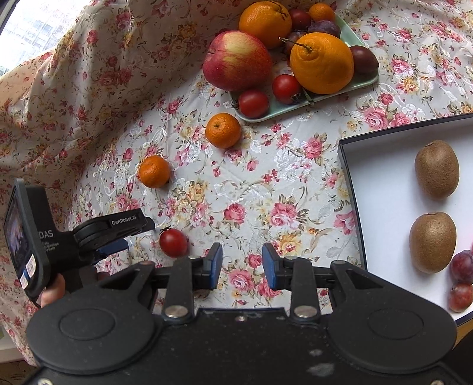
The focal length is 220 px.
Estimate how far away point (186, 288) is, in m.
0.068
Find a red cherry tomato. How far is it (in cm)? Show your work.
Location: (173, 242)
Opposite edges: (158, 242), (189, 242)
Span in the image = 189 − 158 = 31 px
Actual span ≈ 3.7 cm
Distance from the camera = focal length × actual span / span in the image = 220 × 3.7 / 31 = 26.3 cm
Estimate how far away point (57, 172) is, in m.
0.357
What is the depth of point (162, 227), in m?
0.278
